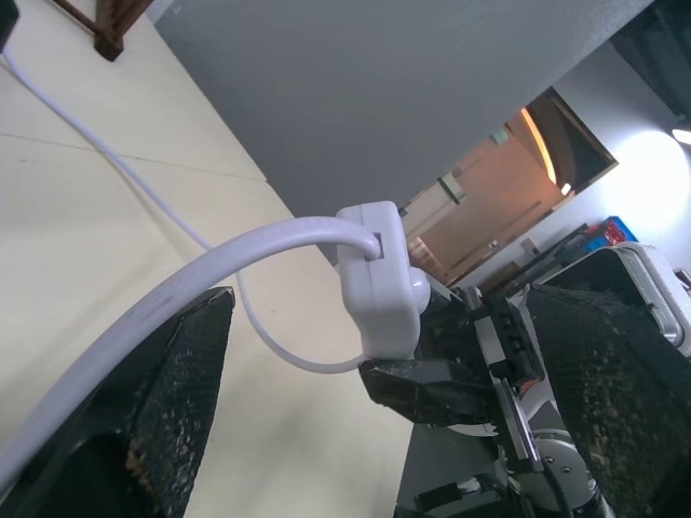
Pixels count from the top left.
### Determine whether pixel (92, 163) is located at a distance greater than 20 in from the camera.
no

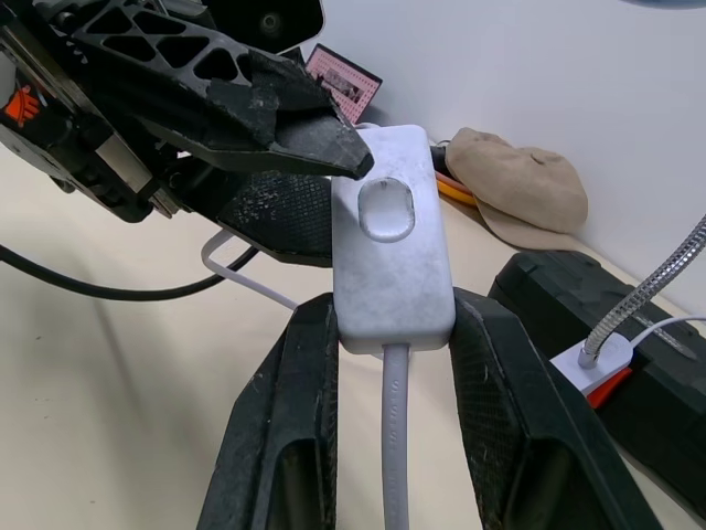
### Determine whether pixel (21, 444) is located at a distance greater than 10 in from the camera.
no

